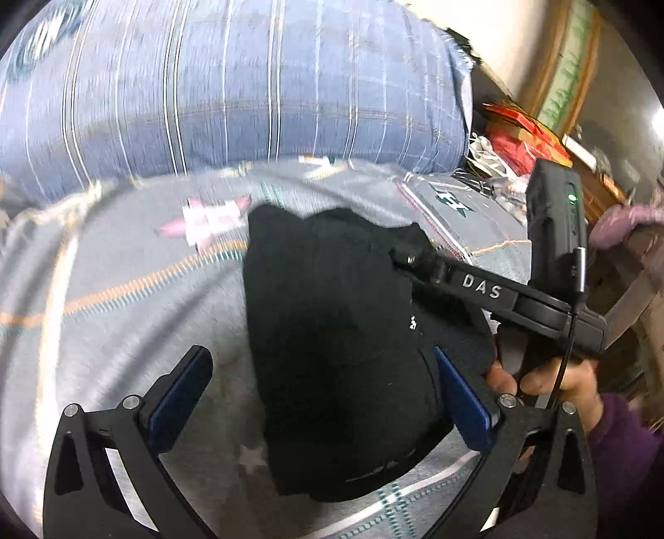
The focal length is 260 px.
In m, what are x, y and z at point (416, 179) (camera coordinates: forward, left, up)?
(0.430, -0.178, 0.171)

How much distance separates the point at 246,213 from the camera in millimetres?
244

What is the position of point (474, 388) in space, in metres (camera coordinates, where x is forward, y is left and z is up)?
(0.070, -0.053, -0.040)

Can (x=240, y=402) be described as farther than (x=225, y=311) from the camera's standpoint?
No

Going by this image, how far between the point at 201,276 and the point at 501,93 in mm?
1291

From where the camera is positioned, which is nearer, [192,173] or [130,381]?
[130,381]

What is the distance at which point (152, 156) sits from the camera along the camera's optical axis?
27.8cm

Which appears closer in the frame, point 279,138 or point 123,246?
point 123,246

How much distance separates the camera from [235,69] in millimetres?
270

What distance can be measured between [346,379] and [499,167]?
0.816 m

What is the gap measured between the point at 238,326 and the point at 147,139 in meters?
0.304

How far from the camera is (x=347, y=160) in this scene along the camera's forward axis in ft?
1.514

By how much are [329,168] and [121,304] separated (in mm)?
345

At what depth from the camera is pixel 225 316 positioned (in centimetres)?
15.7

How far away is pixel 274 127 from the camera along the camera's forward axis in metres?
0.356

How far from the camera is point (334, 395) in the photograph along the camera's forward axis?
0.351 feet

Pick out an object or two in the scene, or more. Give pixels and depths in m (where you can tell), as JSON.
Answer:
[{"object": "grey patterned bedspread", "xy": [124, 324], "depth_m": 0.129}, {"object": "black pants", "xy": [332, 332]}]

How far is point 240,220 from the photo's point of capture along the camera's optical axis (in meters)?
0.233
